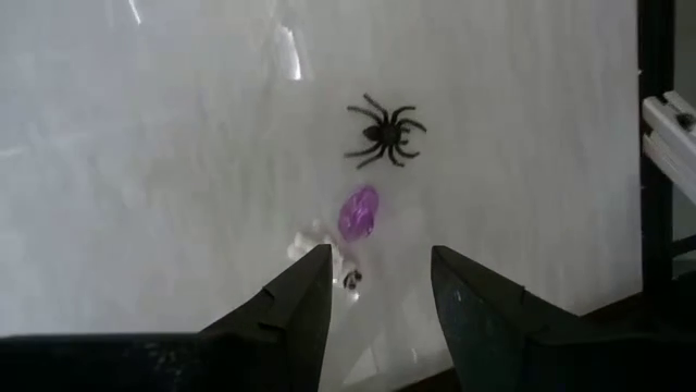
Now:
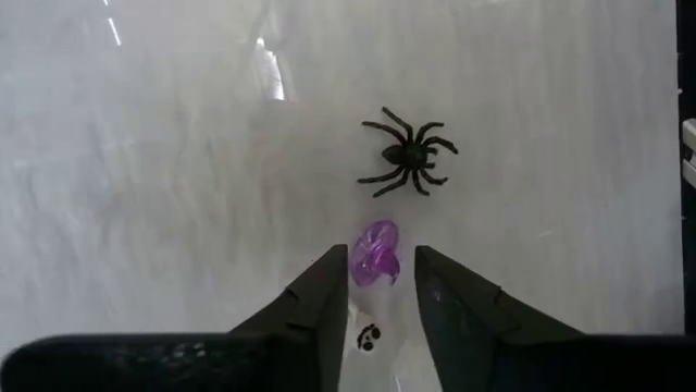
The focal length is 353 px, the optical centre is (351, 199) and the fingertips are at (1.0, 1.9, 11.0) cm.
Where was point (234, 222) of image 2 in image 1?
[245, 188]
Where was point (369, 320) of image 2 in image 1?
[352, 267]
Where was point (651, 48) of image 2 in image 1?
[612, 37]
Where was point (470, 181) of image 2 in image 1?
[440, 154]
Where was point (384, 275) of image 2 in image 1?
[366, 232]
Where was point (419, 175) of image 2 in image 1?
[394, 150]
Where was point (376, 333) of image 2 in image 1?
[358, 276]
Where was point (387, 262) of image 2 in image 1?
[369, 222]
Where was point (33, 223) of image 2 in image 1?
[95, 188]
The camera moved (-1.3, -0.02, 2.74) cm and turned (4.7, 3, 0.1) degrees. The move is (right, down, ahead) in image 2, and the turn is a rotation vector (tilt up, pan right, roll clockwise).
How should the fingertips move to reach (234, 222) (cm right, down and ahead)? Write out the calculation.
Match in image 1: (245, 188)
Lens distortion: small, but the point shifts too little to triangulate reliably
Depth ≈ 10.8 cm
Right of the camera = (x - centre x) · depth / focal length = (234 - 351) · 10.8 / 353 = -3.6 cm
Down from the camera = (y - centre y) · depth / focal length = (222 - 199) · 10.8 / 353 = 0.7 cm
Offset = (right, down, depth) - fingertips = (-3.6, 0.7, 10.8) - (1.0, 1.9, 11.0) = (-4.6, -1.2, -0.2) cm
Between the fingers? maybe
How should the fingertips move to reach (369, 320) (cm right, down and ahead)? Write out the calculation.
Match in image 1: (352, 267)
Lens distortion: small
Corrected for the turn = (352, 267) rotated by (-4.7, -3, -0.1) degrees = (333, 298)
Parallax in x = 333 - 369 = -36 px
Pixels from centre = 333 - 351 = -18 px
Depth = (focal length · move right - pixels from centre · move ahead) / parallax = (353 · (-1.3) - (-18) · 2.74) / (-36) = (-458.9 - (-49.32)) / (-36) = -409.58 / (-36) = 11.4 cm
Right of the camera = (x - centre x) · depth / focal length = (369 - 351) · 11.4 / 353 = 0.6 cm
Down from the camera = (y - centre y) · depth / focal length = (320 - 199) · 11.4 / 353 = 3.9 cm
Offset = (right, down, depth) - fingertips = (0.6, 3.9, 11.4) - (1.0, 1.9, 11.0) = (-0.4, 2.0, 0.4) cm
Between the fingers? no
